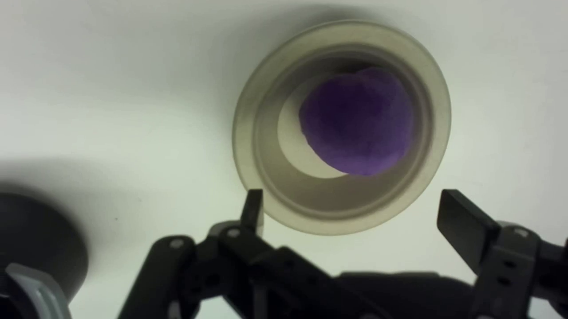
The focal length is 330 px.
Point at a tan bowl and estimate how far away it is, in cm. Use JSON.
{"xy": [324, 202], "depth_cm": 25.0}
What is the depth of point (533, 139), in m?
0.29
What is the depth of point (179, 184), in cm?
26.5
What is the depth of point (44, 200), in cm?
25.5
